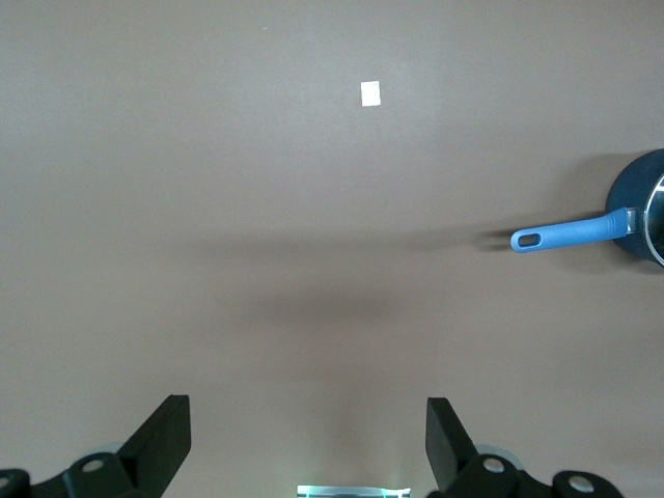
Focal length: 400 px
(1) dist the pot near x=633, y=202 to pixel x=225, y=248?
Solution: 56.4 centimetres
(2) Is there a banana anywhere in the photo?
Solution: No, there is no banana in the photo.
(3) Where along the depth axis is pixel x=76, y=328, counting from the camera?
Solution: 62.7 centimetres
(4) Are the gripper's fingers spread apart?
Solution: Yes, they're apart.
(5) How far off is the small white tag near x=370, y=93 from whoever took this picture?
Solution: 54.3 centimetres
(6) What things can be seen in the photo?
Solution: A blue pot with a handle, a small white square, two black gripper fingers and a shiny, pale-edged object at the bottom edge are in view on a plain greyish surface.
